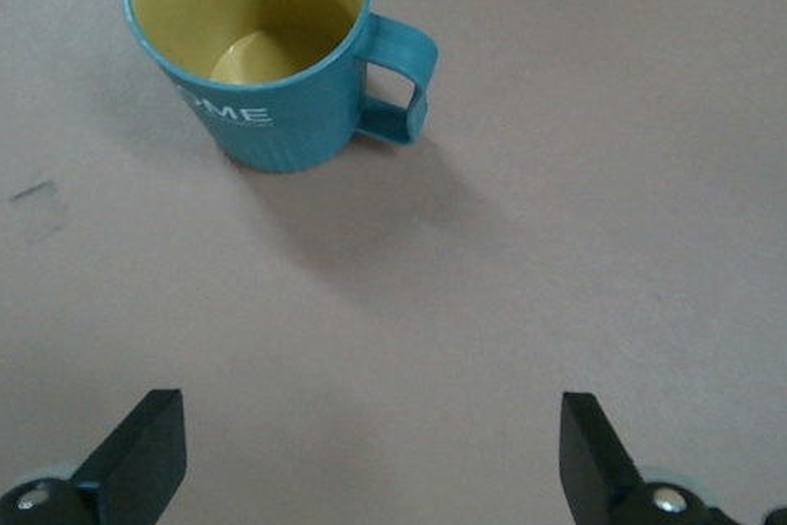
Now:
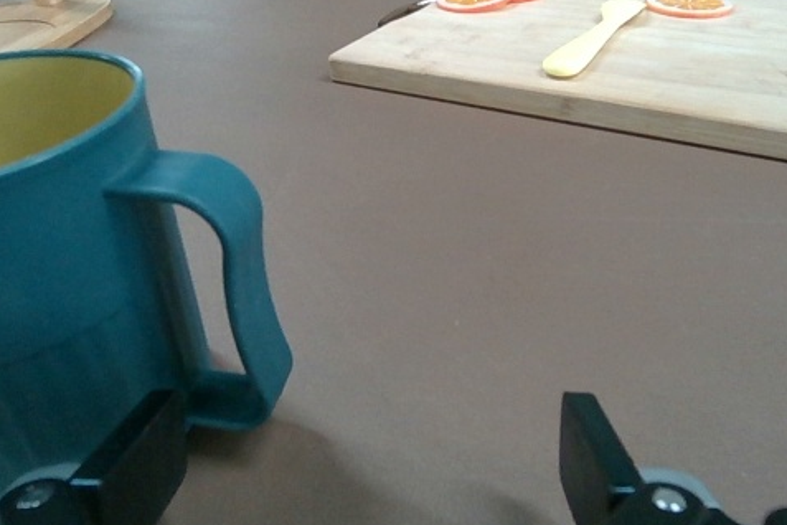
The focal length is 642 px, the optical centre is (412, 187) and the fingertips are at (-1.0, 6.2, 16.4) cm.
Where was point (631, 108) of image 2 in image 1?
out of view
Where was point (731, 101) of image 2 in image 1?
out of view
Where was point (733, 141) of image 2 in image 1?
out of view
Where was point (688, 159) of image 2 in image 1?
out of view
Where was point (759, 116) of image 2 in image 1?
out of view
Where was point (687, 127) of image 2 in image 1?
out of view
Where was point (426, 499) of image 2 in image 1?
[494, 193]
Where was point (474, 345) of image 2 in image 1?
[537, 95]
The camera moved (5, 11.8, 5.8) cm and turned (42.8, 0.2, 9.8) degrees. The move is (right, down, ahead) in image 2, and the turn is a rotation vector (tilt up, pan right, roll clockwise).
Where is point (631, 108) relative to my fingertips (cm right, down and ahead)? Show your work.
Match in image 1: out of view, so can't triangulate
Estimated depth ≈ 32.2 cm
Right of the camera = (x - centre x) * depth / focal length = (631 - 412) * 32.2 / 642 = 11.0 cm
Down from the camera = (y - centre y) * depth / focal length = (108 - 187) * 32.2 / 642 = -4.0 cm
Offset = (right, down, depth) - fingertips = (11.0, -4.0, 32.2) - (-1.0, 6.2, 16.4) = (12.0, -10.2, 15.8) cm
Between the fingers? no
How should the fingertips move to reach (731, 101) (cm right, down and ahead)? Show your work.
Match in image 1: out of view, so can't triangulate
Estimated depth ≈ 31.7 cm
Right of the camera ≈ 15.9 cm
Down from the camera ≈ -4.3 cm
Offset = (right, down, depth) - fingertips = (15.9, -4.3, 31.7) - (-1.0, 6.2, 16.4) = (16.9, -10.5, 15.3) cm
Between the fingers? no
